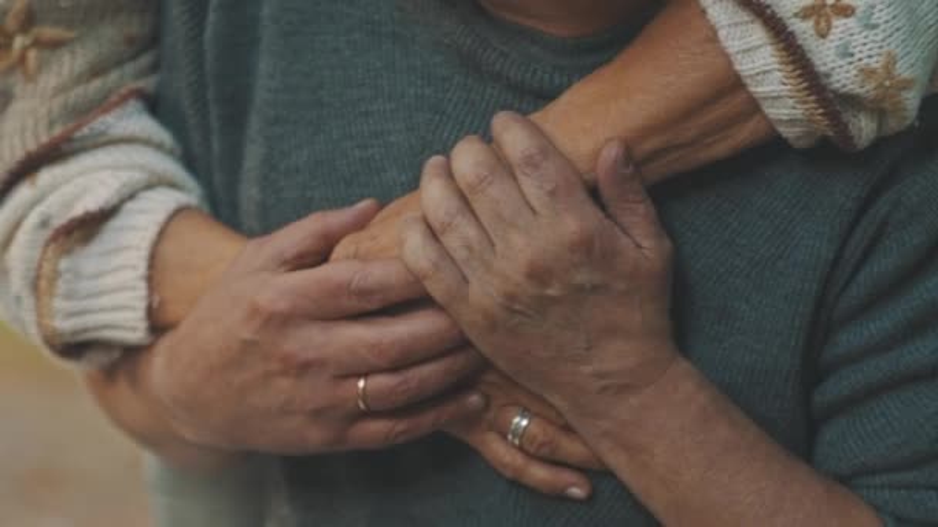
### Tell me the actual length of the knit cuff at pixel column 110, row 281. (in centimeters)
9.7 cm.

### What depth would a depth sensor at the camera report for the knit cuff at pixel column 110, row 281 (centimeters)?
89.3 cm.

